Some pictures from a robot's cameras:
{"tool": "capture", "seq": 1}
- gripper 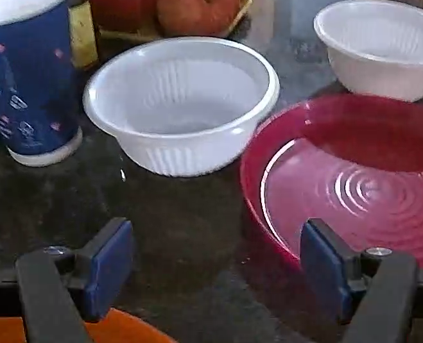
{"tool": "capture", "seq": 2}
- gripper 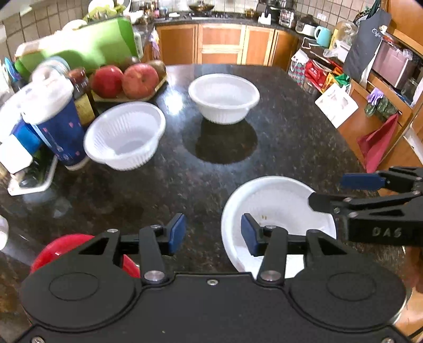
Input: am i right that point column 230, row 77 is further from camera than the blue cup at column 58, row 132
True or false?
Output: True.
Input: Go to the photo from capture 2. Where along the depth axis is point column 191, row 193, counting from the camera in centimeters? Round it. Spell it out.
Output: Twenty-seven centimetres.
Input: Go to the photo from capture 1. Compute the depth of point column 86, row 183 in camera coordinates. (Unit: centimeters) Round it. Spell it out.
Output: Thirty-two centimetres.
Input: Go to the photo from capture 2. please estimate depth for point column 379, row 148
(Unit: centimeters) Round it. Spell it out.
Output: One hundred two centimetres.
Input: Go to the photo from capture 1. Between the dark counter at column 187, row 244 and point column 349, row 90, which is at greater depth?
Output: Point column 349, row 90.
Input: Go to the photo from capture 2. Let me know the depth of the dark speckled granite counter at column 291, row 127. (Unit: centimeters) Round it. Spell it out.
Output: Thirty-seven centimetres.
